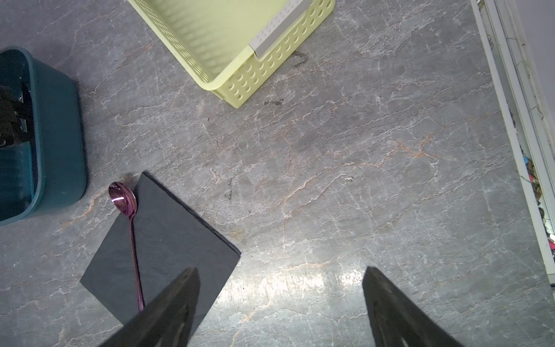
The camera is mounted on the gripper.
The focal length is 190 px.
Q1. To centre the black paper napkin at pixel (168, 240) in the next shot, should the wrist yaw left or right?
A1. left

Q2. In the camera's view, shifting the gripper which way, left or right, would widen the sideways gap to the purple spoon at pixel (133, 237)?
A2. right

Q3. Coming at the purple spoon at pixel (133, 237) from the side opposite the gripper: is that from the left or right in the image?
A3. left

